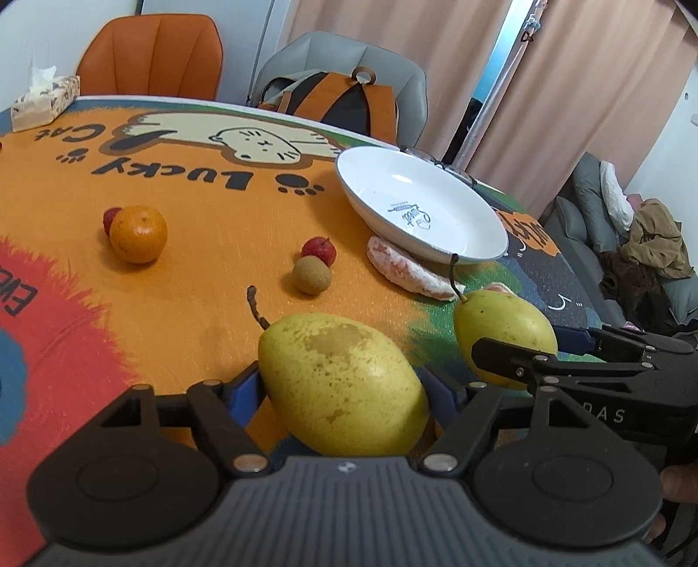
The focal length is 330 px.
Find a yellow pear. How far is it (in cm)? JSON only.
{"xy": [340, 384], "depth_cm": 11.1}
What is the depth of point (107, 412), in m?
0.070
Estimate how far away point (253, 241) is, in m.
0.252
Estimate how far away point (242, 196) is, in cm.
29.1
